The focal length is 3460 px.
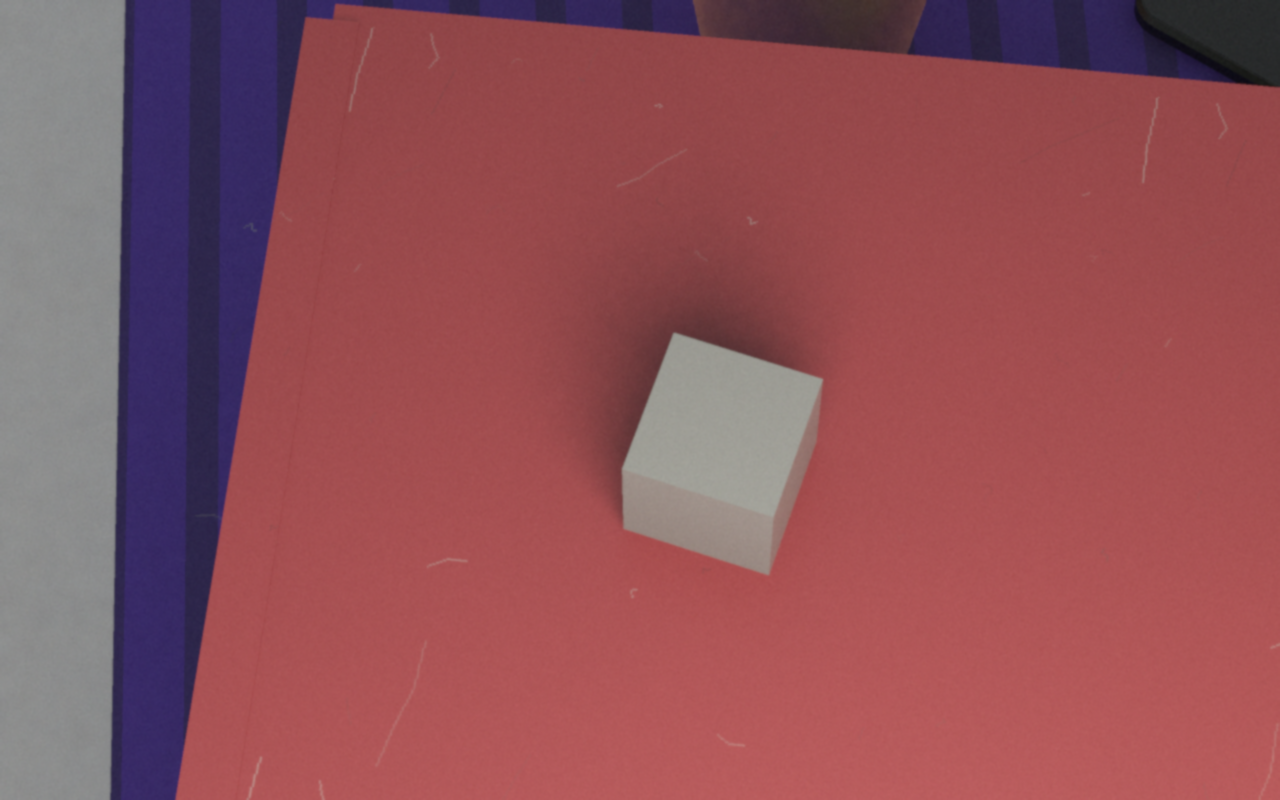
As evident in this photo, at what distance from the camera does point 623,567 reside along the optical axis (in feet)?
1.851

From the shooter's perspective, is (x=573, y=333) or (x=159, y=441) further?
(x=159, y=441)

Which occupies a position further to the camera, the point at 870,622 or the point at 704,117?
the point at 704,117

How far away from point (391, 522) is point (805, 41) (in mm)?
415

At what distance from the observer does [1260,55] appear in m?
1.023

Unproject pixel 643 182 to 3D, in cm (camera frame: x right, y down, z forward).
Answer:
(0.1, -3.7, 59.3)

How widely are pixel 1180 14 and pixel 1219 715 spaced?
0.508 metres

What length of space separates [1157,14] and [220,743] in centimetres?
55.3

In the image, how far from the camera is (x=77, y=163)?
1980 millimetres

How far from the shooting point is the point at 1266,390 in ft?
1.891

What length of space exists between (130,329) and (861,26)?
0.229 metres

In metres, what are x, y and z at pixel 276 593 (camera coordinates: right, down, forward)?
(-0.059, 0.031, 0.563)

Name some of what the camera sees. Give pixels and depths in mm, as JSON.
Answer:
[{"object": "block", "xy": [720, 453], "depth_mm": 545}]

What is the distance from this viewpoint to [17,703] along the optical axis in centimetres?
184.7

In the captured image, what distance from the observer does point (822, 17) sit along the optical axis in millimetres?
939

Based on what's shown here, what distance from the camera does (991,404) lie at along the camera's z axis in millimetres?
576

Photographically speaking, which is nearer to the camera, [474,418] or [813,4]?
[474,418]

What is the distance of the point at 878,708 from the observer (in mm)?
554
